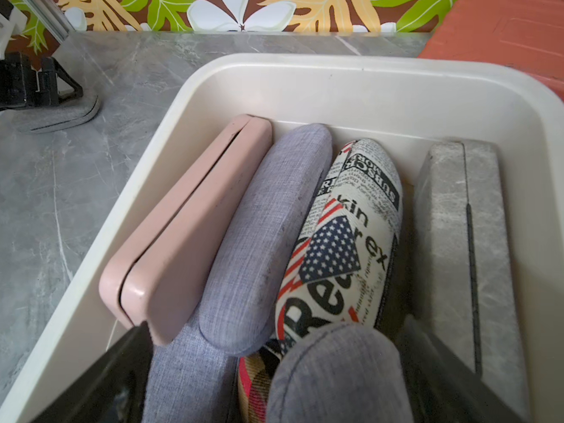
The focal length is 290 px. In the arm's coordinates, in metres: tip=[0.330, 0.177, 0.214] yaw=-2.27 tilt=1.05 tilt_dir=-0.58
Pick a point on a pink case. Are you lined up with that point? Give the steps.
Pink case: at (154, 292)
Going straight down, the gripper lands at: (286, 351)
Error right in the image ≈ -0.063 m
Error up in the image ≈ 0.023 m
Image right, in the arm's axes = (cos(yaw), sin(yaw)) = (cos(-2.27), sin(-2.27)) = (-0.644, -0.765)
Image up, in the arm's axes = (-sin(yaw), cos(yaw)) = (0.765, -0.644)
Move = error right × image right + error up × image up = -0.063 × (-0.644, -0.765) + 0.023 × (0.765, -0.644) = (0.058, 0.033) m
New position = tip + move = (0.330, 0.177) + (0.058, 0.033) = (0.388, 0.210) m
Distance to move = √(0.058² + 0.033²) = 0.067 m
Lined up (within 0.02 m)? 0.067 ≥ 0.02, so no
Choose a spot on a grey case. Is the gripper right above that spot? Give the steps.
Grey case: at (462, 274)
Going straight down, the gripper lands at: (286, 351)
Error right in the image ≈ 0.086 m
Error up in the image ≈ 0.030 m
Image right, in the arm's axes = (cos(yaw), sin(yaw)) = (cos(-2.27), sin(-2.27)) = (-0.644, -0.765)
Image up, in the arm's axes = (-sin(yaw), cos(yaw)) = (0.765, -0.644)
Move = error right × image right + error up × image up = 0.086 × (-0.644, -0.765) + 0.030 × (0.765, -0.644) = (-0.032, -0.085) m
New position = tip + move = (0.330, 0.177) + (-0.032, -0.085) = (0.298, 0.092) m
Distance to move = √((-0.032)² + (-0.085)²) = 0.091 m
Lined up (within 0.02 m)? 0.091 ≥ 0.02, so no
